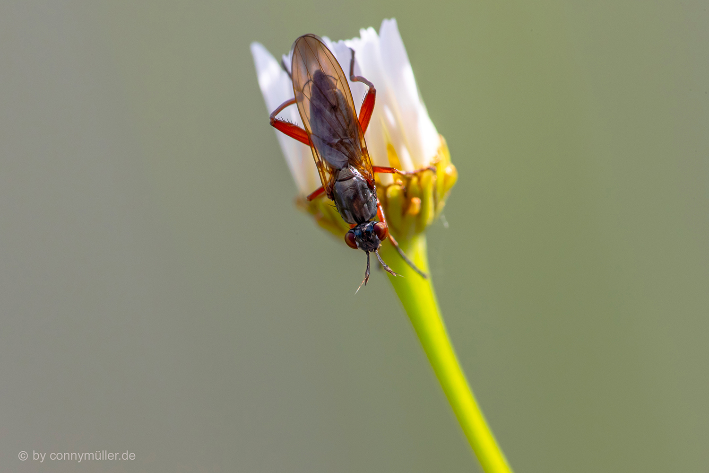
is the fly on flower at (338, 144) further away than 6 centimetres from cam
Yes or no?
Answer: no
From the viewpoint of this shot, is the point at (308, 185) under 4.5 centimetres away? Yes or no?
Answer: yes
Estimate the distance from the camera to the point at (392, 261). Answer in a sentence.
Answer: Its depth is about 2.8 centimetres.
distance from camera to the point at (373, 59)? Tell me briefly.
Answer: Around 2.6 centimetres.
